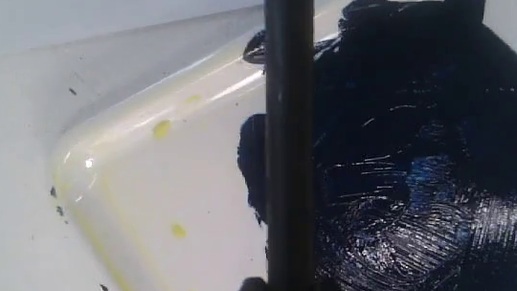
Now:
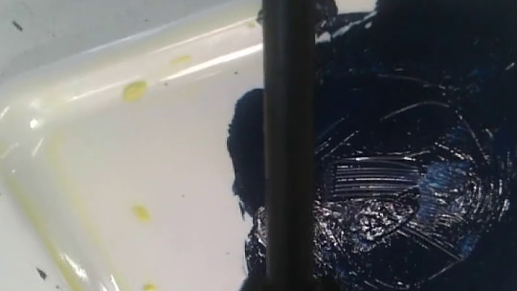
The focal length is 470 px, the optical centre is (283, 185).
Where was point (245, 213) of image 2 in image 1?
[261, 222]
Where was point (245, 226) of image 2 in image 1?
[263, 233]
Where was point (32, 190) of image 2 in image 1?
[91, 218]
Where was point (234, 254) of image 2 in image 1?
[256, 259]
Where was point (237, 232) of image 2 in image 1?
[257, 239]
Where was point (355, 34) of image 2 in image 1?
[327, 58]
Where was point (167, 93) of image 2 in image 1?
[185, 127]
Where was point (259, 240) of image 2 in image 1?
hidden
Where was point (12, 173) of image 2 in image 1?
[76, 205]
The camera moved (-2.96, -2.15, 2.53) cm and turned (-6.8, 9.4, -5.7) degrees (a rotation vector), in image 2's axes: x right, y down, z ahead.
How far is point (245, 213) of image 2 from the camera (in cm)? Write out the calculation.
Match in image 1: (261, 222)
Lens distortion: small
With the camera's turn undone = (261, 222) rotated by (6.8, -9.4, 5.7) degrees = (182, 160)
Disparity in x = 182 − 245 = -63 px
Pixels from centre = 182 − 283 = -101 px
Depth = (focal length × move right − pixels from centre × move ahead) ÷ disparity = (470 × (-2.96) − (-101) × 2.53) ÷ (-63) = (-1391.2 − (-255.53)) ÷ (-63) = -1135.67 ÷ (-63) = 18.0 cm
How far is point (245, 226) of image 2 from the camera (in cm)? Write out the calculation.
Match in image 1: (263, 233)
Lens distortion: small
With the camera's turn undone = (263, 233) rotated by (6.8, -9.4, 5.7) degrees = (183, 171)
Disparity in x = 183 − 245 = -62 px
Pixels from centre = 183 − 283 = -100 px
Depth = (focal length × move right − pixels from centre × move ahead) ÷ disparity = (470 × (-2.96) − (-100) × 2.53) ÷ (-62) = (-1391.2 − (-253)) ÷ (-62) = -1138.2 ÷ (-62) = 18.4 cm
